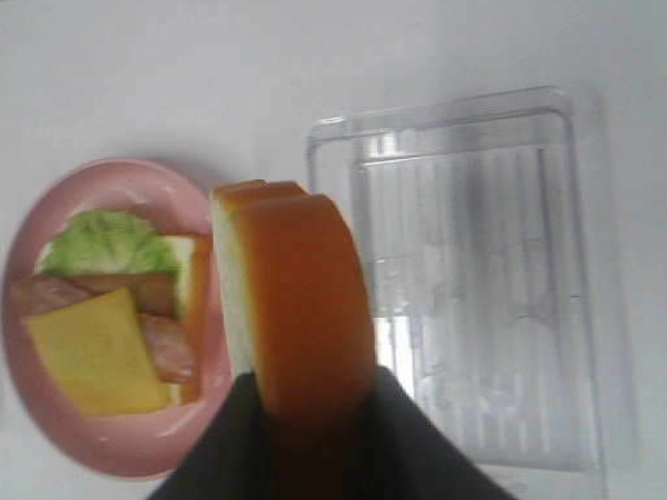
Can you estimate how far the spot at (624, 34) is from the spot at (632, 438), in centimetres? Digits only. 20
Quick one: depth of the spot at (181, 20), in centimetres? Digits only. 43
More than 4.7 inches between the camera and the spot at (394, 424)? No.
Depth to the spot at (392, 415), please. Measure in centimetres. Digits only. 10
